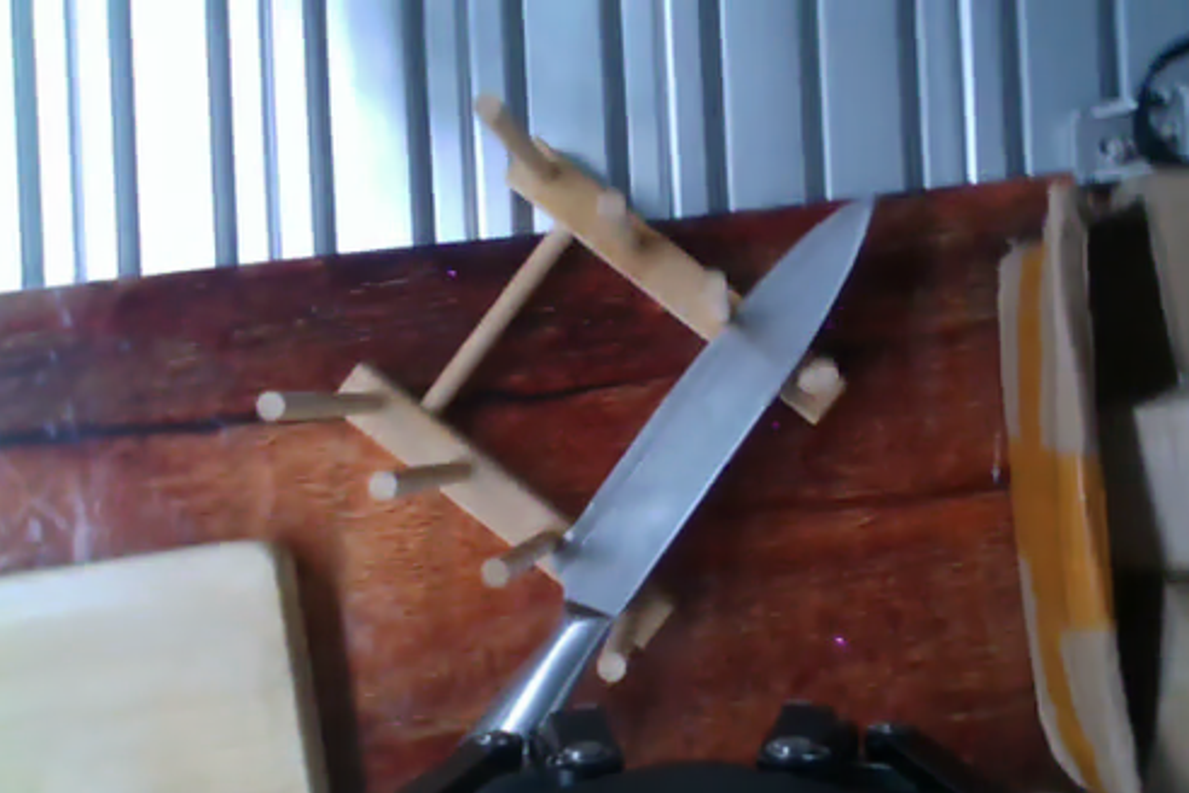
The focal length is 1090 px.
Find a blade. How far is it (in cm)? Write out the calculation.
Location: (699, 424)
Edge pixels: (573, 603), (856, 203)
Apparent size = sqrt((856 - 573)^2 + (603 - 203)^2) = 490 px
Physical size ≈ 18.7 cm
Distance from the camera = focal length * physical size / apparent size = 1090 * 18.7 / 490 = 41.6 cm
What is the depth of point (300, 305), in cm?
44.5
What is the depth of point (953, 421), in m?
0.442
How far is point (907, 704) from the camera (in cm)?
44.1
